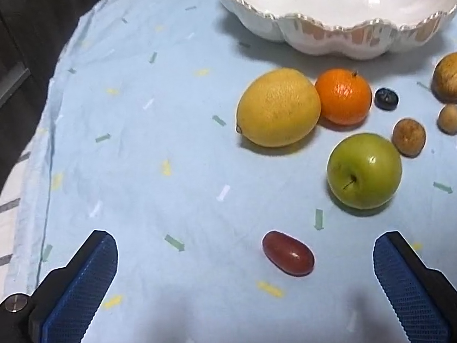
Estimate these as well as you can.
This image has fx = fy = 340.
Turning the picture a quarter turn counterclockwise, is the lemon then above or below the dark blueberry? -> below
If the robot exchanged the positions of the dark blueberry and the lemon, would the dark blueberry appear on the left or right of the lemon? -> left
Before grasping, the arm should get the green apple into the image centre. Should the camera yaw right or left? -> right
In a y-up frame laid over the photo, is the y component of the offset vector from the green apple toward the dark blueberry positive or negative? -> positive
